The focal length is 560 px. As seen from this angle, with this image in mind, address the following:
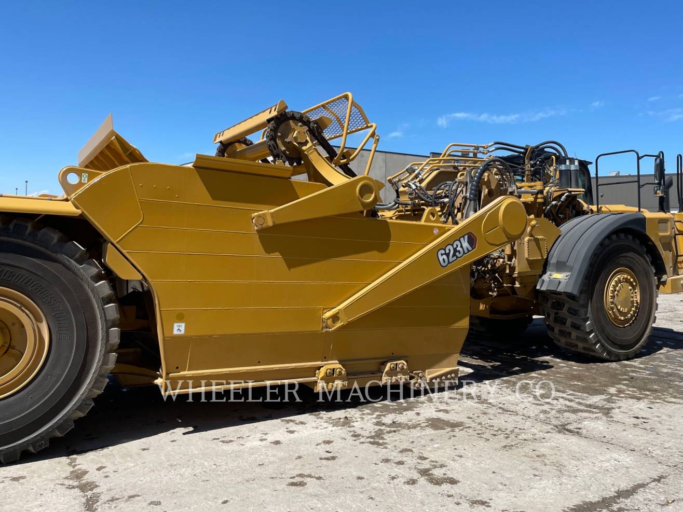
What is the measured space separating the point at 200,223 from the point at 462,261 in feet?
7.10

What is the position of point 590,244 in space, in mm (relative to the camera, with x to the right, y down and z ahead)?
(2513, -121, 5594)

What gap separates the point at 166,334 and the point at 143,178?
3.29 ft

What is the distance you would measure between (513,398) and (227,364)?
8.13ft

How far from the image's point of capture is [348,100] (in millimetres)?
4394

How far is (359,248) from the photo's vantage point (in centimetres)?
424

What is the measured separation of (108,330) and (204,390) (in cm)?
73

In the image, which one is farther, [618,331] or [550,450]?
[618,331]

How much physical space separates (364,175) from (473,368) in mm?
2738

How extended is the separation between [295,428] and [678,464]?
2424 millimetres

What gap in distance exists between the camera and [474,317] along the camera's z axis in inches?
308

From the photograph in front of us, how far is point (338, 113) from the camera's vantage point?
455cm

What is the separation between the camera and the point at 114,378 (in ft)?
17.3

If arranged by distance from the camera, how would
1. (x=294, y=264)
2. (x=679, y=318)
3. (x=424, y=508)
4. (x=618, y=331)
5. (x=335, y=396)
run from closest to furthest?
1. (x=424, y=508)
2. (x=294, y=264)
3. (x=335, y=396)
4. (x=618, y=331)
5. (x=679, y=318)

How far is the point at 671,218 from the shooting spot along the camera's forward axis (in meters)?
6.71

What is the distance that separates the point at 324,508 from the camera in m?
2.76

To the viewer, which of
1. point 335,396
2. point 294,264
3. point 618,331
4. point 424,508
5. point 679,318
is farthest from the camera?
point 679,318

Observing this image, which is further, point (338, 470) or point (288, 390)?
point (288, 390)

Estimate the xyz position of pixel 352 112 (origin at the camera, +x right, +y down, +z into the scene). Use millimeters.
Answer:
(87, -1175, 4543)

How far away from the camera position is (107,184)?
134 inches

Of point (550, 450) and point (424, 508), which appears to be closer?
point (424, 508)

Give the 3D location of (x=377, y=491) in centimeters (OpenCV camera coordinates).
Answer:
(19, 124, 295)

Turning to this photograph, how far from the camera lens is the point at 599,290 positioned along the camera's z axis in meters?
5.90
